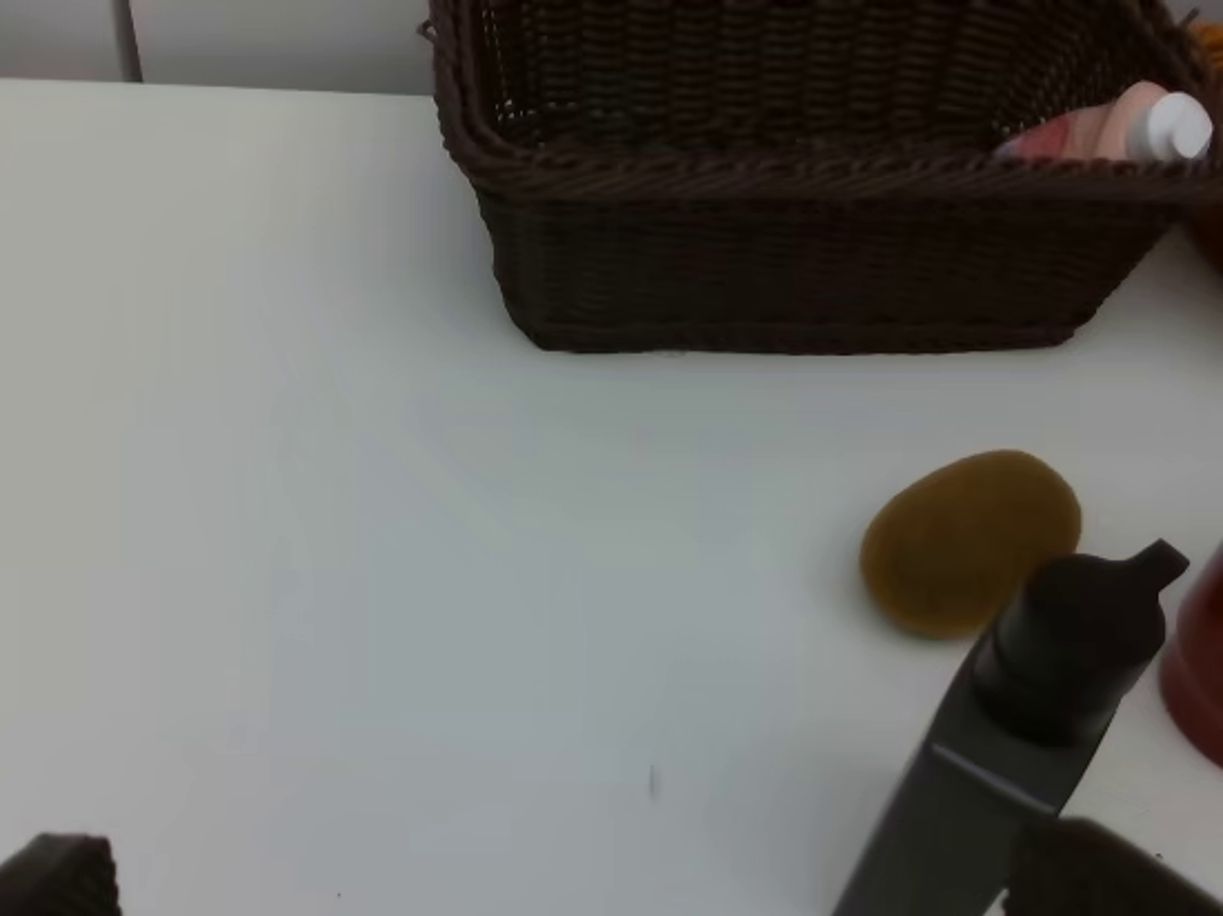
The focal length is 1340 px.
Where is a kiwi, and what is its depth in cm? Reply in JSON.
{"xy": [968, 541], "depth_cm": 48.2}
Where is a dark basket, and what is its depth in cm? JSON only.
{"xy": [801, 223], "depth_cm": 53.8}
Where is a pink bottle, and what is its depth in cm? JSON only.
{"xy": [1112, 123], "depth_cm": 56.5}
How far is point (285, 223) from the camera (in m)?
0.667
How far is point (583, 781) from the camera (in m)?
0.466
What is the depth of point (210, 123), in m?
0.719
